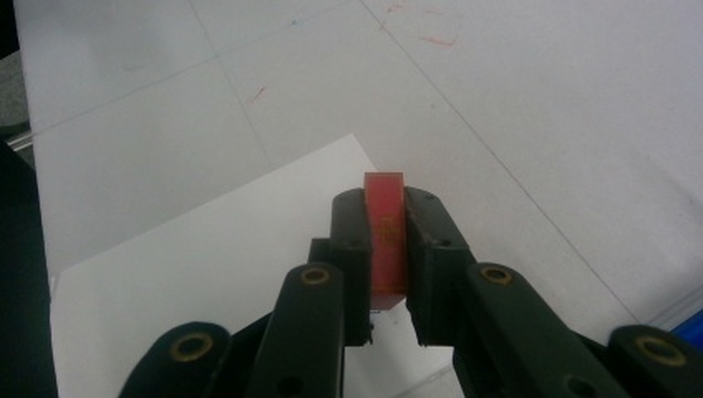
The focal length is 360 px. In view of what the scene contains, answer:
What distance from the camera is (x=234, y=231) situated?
157mm

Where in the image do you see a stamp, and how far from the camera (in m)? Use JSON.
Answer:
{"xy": [385, 237], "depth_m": 0.095}

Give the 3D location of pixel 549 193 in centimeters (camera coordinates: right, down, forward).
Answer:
(8.5, -0.2, 15.3)

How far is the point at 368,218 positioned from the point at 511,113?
0.114m

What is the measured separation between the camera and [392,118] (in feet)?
0.579

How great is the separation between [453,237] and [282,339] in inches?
1.67

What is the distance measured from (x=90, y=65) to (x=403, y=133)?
0.188 m

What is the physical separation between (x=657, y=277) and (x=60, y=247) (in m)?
0.247

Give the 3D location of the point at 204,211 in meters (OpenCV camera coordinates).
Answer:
(-0.066, 0.006, 0.163)

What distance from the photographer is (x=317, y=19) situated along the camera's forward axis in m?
0.212

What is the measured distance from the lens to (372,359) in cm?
13.0

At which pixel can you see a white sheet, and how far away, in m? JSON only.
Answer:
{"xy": [216, 274], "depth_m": 0.149}

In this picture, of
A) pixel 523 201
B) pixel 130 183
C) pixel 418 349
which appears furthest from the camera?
pixel 130 183

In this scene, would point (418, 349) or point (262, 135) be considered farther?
point (262, 135)

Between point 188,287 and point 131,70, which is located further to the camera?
point 131,70

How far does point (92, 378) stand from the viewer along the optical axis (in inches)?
5.33

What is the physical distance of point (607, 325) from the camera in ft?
0.422

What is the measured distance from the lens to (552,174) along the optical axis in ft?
0.513

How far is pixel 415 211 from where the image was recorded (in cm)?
9.1
